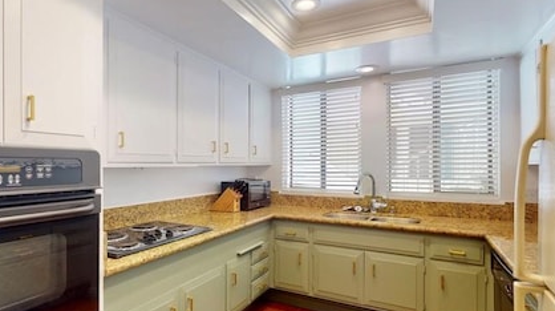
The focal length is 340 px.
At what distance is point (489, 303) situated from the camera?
97.2 inches

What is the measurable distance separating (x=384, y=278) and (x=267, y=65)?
198cm

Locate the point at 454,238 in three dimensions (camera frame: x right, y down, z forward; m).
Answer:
(1.26, 0.60, 2.59)

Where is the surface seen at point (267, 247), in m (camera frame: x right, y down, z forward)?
(-0.10, 0.84, 3.09)

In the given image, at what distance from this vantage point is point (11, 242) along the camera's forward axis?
3.35 ft

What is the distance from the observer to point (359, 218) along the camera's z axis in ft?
10.7

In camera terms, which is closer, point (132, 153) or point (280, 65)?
point (132, 153)

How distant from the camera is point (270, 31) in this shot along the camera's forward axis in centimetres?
239

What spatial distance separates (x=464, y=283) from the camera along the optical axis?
100 inches

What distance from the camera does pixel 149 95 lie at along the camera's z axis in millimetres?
2128

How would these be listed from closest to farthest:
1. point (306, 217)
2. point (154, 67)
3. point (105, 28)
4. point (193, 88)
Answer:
point (105, 28), point (154, 67), point (193, 88), point (306, 217)

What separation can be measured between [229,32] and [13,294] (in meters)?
1.81

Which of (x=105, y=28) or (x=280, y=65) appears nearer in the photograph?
(x=105, y=28)

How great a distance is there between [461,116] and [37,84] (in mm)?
3148

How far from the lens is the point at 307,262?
3013 mm

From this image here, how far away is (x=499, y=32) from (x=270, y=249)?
2356 mm

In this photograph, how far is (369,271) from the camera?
9.22 ft

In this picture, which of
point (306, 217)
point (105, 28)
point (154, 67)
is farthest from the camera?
point (306, 217)

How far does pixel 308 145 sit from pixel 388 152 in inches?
31.9

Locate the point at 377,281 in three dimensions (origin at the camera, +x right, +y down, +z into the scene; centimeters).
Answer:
(78, 100, 278)

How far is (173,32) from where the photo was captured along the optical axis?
7.27 feet

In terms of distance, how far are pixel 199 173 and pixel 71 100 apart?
1.97m
